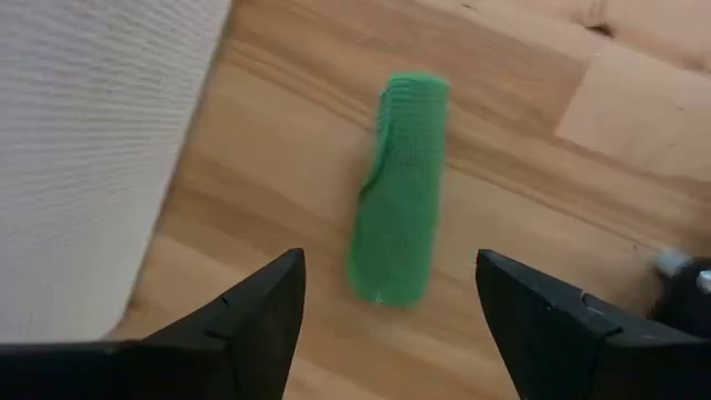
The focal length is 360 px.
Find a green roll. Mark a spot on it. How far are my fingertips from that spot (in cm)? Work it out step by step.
Where the fingertips would meet: at (397, 262), depth ≈ 10.9 cm
Green roll: at (401, 190), depth ≈ 15.5 cm
Forward = object depth − fingertip depth = 15.5 − 10.9 = 4.6 cm
Right of the fingertips ≈ 0.6 cm
Down from the fingertips ≈ -2.3 cm
Total distance = √(forward² + right² + down²) = √(4.6² + 0.6² + (-2.3)²) = 5.2 cm
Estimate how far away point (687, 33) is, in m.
0.14
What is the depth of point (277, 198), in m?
0.19
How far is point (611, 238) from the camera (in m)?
0.16
